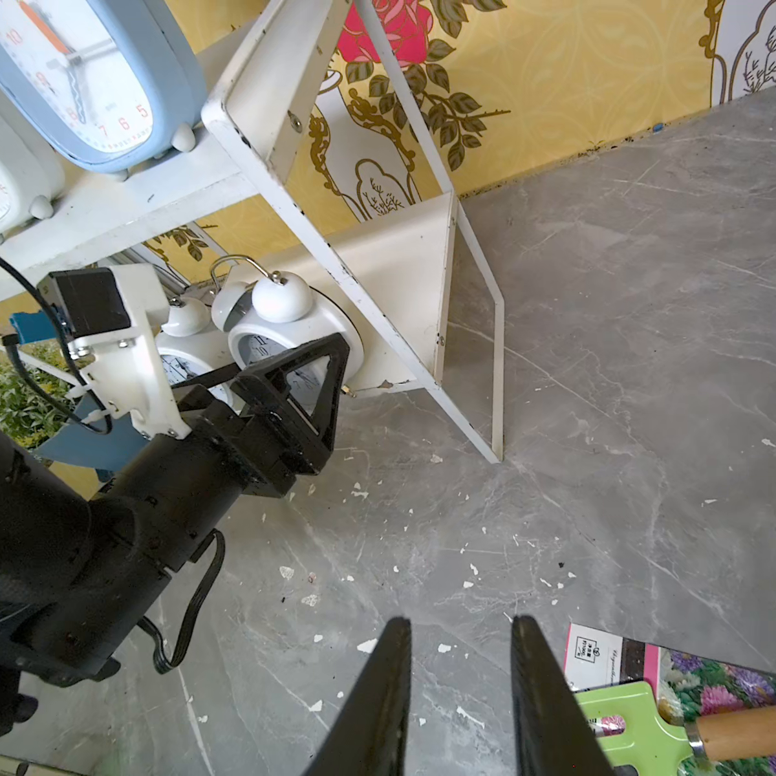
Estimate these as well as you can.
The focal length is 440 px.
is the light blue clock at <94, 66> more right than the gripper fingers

no

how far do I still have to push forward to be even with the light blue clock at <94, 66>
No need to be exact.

7 in in the pointing direction.

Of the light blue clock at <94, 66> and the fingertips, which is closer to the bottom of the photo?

The fingertips are closer to the bottom edge than the light blue clock at <94, 66>.

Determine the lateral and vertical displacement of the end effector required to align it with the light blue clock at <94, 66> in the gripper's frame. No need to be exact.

It's 7 in to the left and 5 in up.

